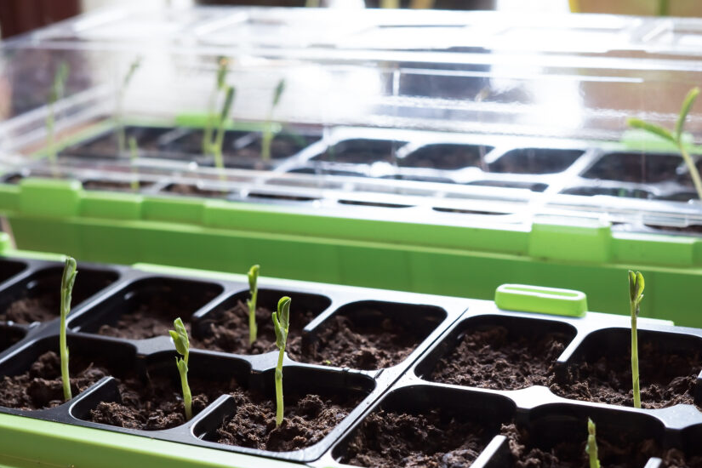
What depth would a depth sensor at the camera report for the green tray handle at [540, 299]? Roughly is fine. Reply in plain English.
Relative to the camera, the green tray handle at [540, 299] sits at a depth of 22 in.
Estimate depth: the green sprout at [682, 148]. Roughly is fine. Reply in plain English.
Looking through the camera, the green sprout at [682, 148] is about 24 in away.
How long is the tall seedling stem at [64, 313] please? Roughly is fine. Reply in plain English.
The span of the tall seedling stem at [64, 313] along its longest direction is 2 in.
